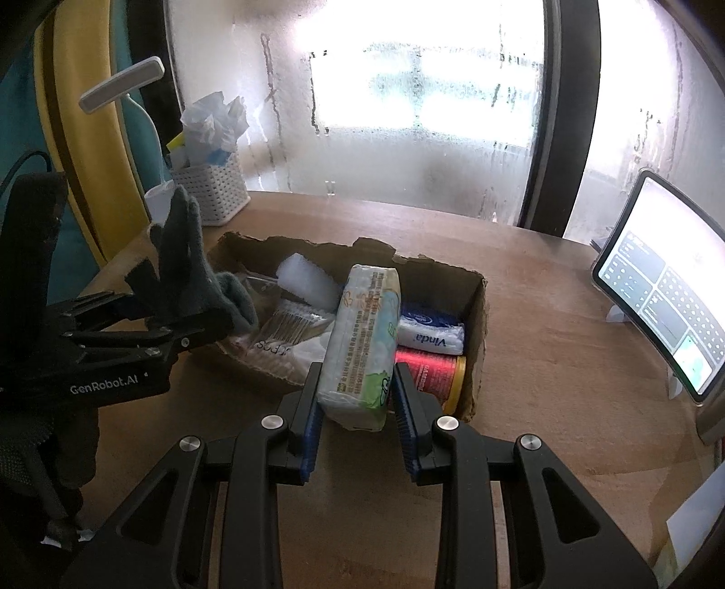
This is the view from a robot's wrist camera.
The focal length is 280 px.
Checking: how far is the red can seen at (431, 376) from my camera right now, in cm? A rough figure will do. 16 centimeters
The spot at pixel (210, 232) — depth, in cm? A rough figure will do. 40 centimeters
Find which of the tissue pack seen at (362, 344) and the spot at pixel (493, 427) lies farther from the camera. the spot at pixel (493, 427)
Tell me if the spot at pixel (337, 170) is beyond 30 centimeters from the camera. yes
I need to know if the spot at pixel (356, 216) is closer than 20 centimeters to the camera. no
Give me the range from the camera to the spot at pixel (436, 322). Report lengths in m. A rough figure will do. 0.19 meters
